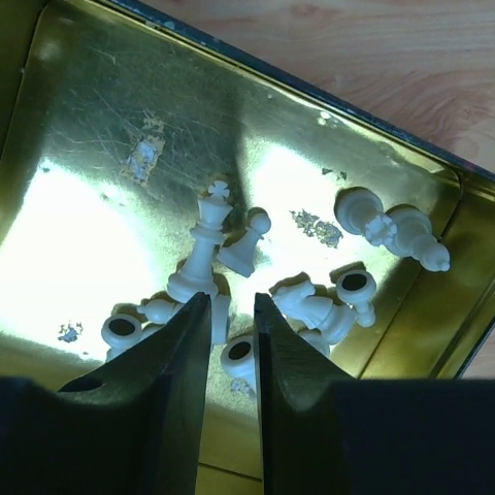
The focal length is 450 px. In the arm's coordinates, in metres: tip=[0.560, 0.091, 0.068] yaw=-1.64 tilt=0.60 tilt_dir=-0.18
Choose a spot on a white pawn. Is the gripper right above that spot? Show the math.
White pawn: at (233, 255)
Spot straight below the gripper: (229, 275)
Gap right in the picture ≈ 0.001 m
Gap up in the picture ≈ 0.008 m
Picture right, in the arm's axes = (cos(yaw), sin(yaw)) = (cos(-1.64), sin(-1.64)) = (-0.069, -0.998)
Picture up, in the arm's axes = (-sin(yaw), cos(yaw)) = (0.998, -0.069)
Move = gap right * picture right + gap up * picture up = 0.001 * (-0.069, -0.998) + 0.008 * (0.998, -0.069) = (0.008, -0.002) m
New position = tip + move = (0.560, 0.091) + (0.008, -0.002) = (0.568, 0.089) m
Distance to move = sqrt(0.008^2 + (-0.002)^2) = 0.008 m
Lined up (within 0.02 m)? 0.008 < 0.02, so yes
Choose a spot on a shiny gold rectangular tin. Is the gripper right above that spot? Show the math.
Shiny gold rectangular tin: at (52, 219)
Spot straight below the gripper: (229, 275)
Gap right in the picture ≈ -0.068 m
Gap up in the picture ≈ 0.022 m
Picture right, in the arm's axes = (cos(yaw), sin(yaw)) = (cos(-1.64), sin(-1.64)) = (-0.069, -0.998)
Picture up, in the arm's axes = (-sin(yaw), cos(yaw)) = (0.998, -0.069)
Move = gap right * picture right + gap up * picture up = -0.068 * (-0.069, -0.998) + 0.022 * (0.998, -0.069) = (0.027, 0.066) m
New position = tip + move = (0.560, 0.091) + (0.027, 0.066) = (0.587, 0.157) m
Distance to move = sqrt(0.027^2 + 0.066^2) = 0.071 m
Lined up (within 0.02 m)? 0.071 >= 0.02, so no
